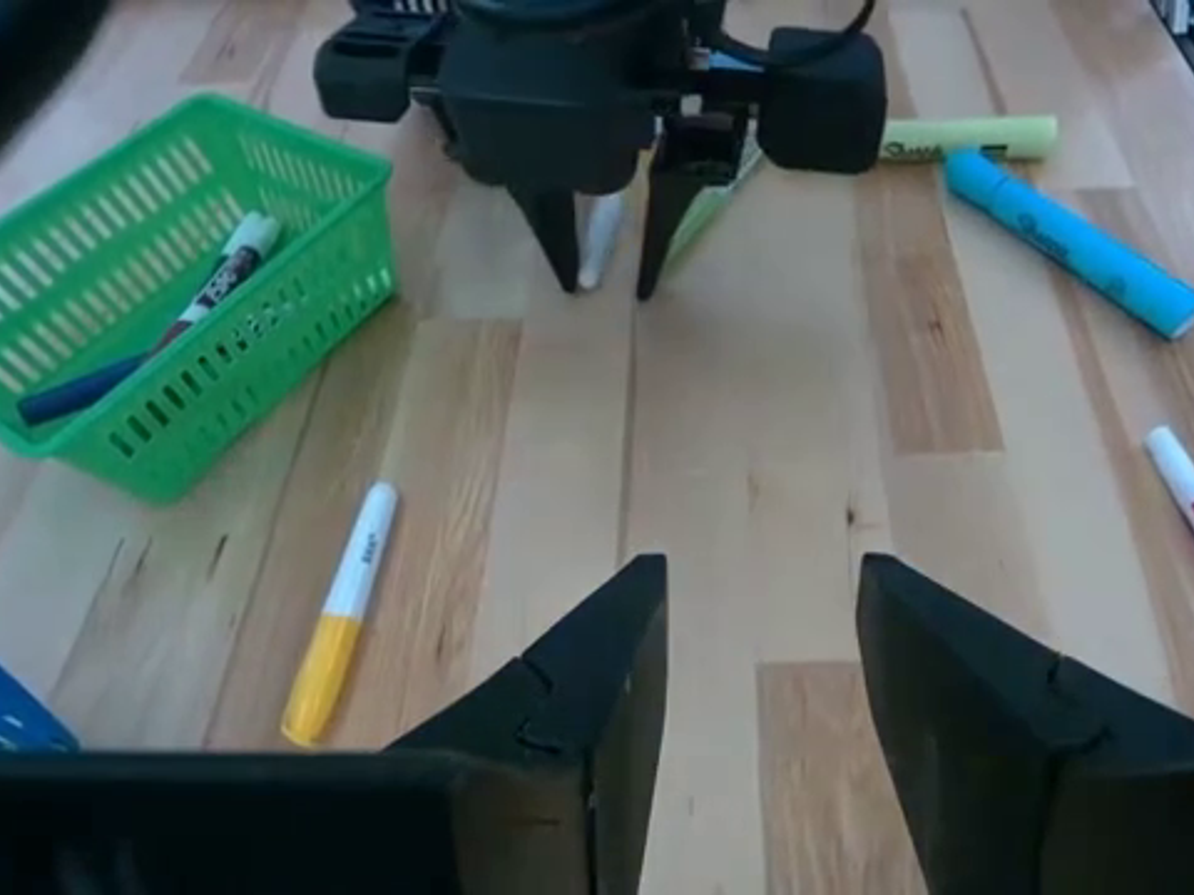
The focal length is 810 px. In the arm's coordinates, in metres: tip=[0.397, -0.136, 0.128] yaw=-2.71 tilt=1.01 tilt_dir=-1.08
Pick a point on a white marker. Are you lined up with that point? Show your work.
White marker: at (608, 237)
Where the gripper would land, going straight down: (778, 833)
Gap right in the image ≈ -0.059 m
Gap up in the image ≈ 0.238 m
Image right, in the arm's axes = (cos(yaw), sin(yaw)) = (cos(-2.71), sin(-2.71)) = (-0.908, -0.418)
Image up, in the arm's axes = (-sin(yaw), cos(yaw)) = (0.418, -0.908)
Move = gap right × image right + gap up × image up = -0.059 × (-0.908, -0.418) + 0.238 × (0.418, -0.908) = (0.153, -0.191) m
New position = tip + move = (0.397, -0.136) + (0.153, -0.191) = (0.550, -0.327) m
Length of the move = √(0.153² + (-0.191)²) = 0.245 m
Lined up (within 0.02 m)? 0.245 ≥ 0.02, so no
